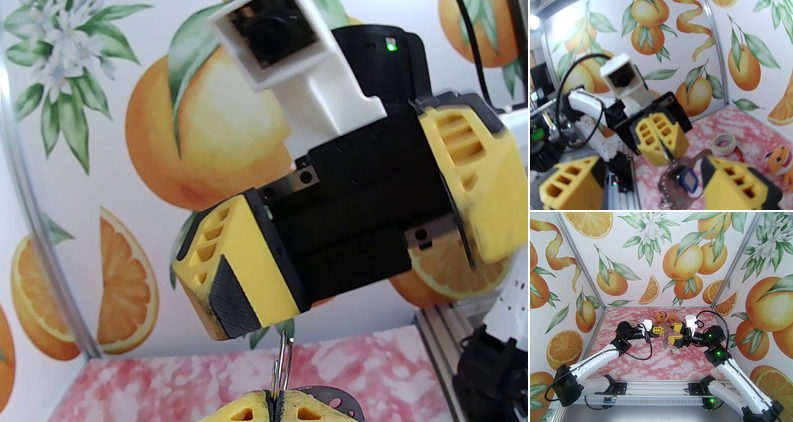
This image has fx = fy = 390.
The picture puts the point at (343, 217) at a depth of 18 cm.
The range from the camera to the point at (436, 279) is 70 cm.
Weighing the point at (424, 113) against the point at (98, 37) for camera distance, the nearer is the point at (424, 113).
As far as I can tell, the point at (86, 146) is 68 cm from the camera.
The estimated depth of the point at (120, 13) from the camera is 60 cm.
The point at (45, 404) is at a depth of 61 cm.
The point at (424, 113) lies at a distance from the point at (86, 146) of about 67 cm.
